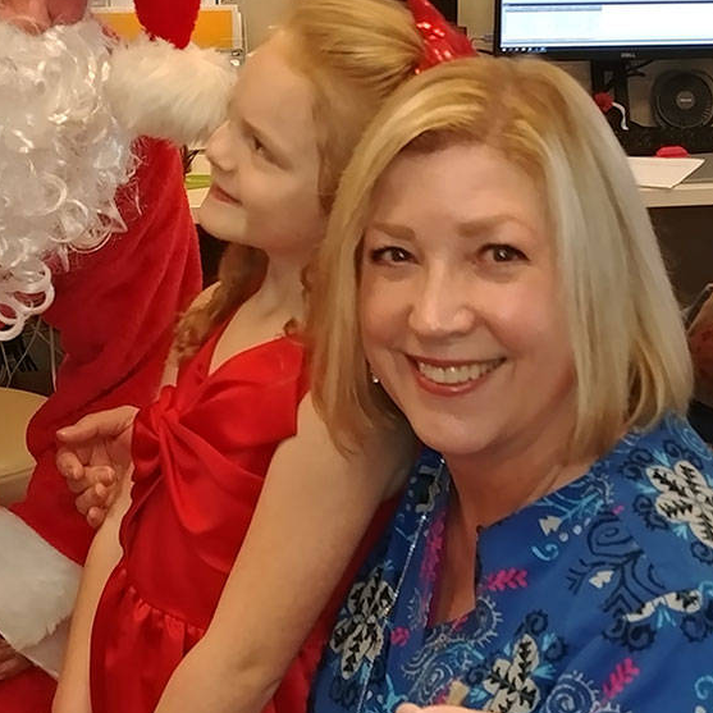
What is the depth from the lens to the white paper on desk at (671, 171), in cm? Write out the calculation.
Edges: (628, 161), (704, 162)
Actual size across the line of sight ≈ 14.6 cm
Apparent size = √((704 - 628)² + (162 - 161)²) = 76 px
Focal length ≈ 1340 px
Depth = focal length · actual size / apparent size = 1340 · 14.6 / 76 = 257.4 cm
